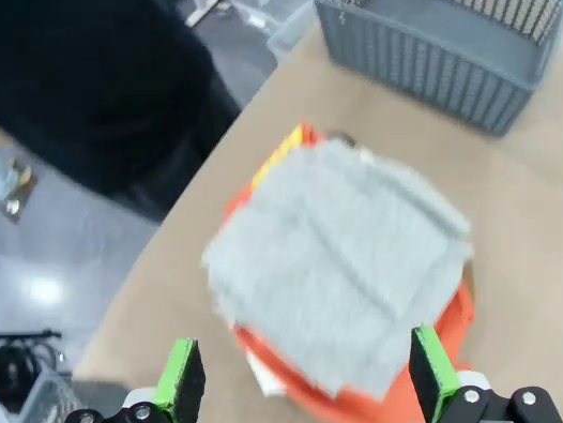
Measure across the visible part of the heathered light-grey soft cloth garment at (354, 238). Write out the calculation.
Actual size ≈ 17.1 cm
Edge pixels: (275, 348), (407, 167)
Size in pixels = sqrt((407 - 275)^2 + (348 - 167)^2) = 224 px
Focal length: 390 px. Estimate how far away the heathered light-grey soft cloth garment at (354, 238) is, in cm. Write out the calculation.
Distance from the camera = focal length * actual size / size in pixels = 390 * 17.1 / 224 = 29.8 cm
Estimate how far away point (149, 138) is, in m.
0.566
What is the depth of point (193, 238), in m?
0.487
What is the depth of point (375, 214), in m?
0.283
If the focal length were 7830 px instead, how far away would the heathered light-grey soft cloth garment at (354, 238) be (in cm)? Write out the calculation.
Distance from the camera = focal length * actual size / size in pixels = 7830 * 17.1 / 224 = 597.7 cm
